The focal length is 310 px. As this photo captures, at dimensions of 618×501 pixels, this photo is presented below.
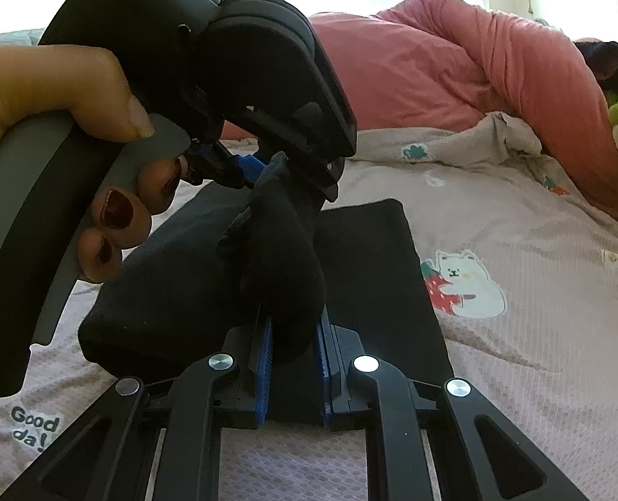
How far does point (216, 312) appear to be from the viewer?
140 mm

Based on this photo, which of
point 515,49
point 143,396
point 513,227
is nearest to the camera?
point 143,396

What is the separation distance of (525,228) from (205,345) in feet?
1.096

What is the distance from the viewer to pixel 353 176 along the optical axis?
422 mm

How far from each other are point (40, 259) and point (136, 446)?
5.2 cm

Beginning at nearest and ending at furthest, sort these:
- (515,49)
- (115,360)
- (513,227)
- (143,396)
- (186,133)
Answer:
(143,396) < (186,133) < (115,360) < (513,227) < (515,49)

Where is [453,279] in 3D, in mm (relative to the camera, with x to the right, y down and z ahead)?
(122, 26, 236)

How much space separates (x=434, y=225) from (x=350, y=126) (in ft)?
0.734

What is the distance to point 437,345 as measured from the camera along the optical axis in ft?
0.532

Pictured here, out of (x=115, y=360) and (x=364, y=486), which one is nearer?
(x=364, y=486)

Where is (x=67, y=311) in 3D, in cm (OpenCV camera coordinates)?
(-21.6, 6.1, 20.7)

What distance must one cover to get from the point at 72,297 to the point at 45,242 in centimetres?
23.8

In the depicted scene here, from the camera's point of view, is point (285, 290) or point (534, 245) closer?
point (285, 290)

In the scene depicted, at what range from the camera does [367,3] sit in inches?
73.21

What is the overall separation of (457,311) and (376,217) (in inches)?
4.61

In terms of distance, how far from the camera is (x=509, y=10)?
69.76 inches

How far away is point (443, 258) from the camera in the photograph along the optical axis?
26.2 centimetres

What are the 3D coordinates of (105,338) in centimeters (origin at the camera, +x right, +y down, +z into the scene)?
(-10.5, 4.8, 12.8)

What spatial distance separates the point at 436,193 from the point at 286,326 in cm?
33.1

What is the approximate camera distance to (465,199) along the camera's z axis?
35.2 cm

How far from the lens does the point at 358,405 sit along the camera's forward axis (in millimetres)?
70

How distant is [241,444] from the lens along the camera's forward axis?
12.9cm

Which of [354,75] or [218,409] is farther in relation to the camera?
[354,75]
